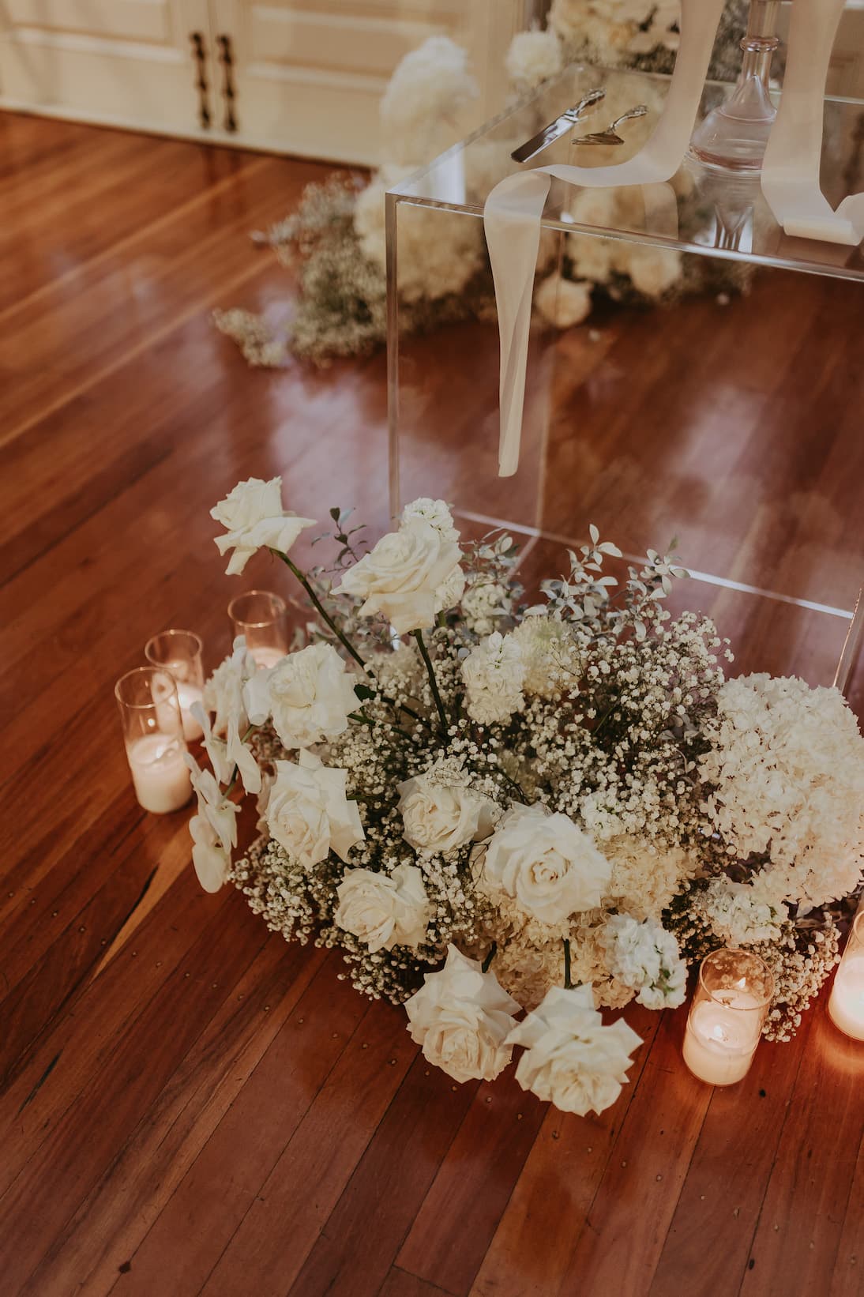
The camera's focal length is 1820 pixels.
**Question:** Give me the difference in range between the glass votive holder at (153, 738) and the lit candle at (726, 1016), the first being farther. (Unit: meters) Leave out the unit.
**Answer:** 0.21

**Question:** Give me the difference in range between the point at (610, 107) and the point at (433, 874), the first being farther. (Unit: meters) Leave out the unit.
**Answer:** 0.32

**Question:** In this picture, how far from the camera is the point at (214, 1013) in meters? Leave out the unit.
**Answer:** 1.45

**Question:** How much distance separates the camera from the point at (249, 947) in meters? Leave out the unit.
**Answer:** 1.50

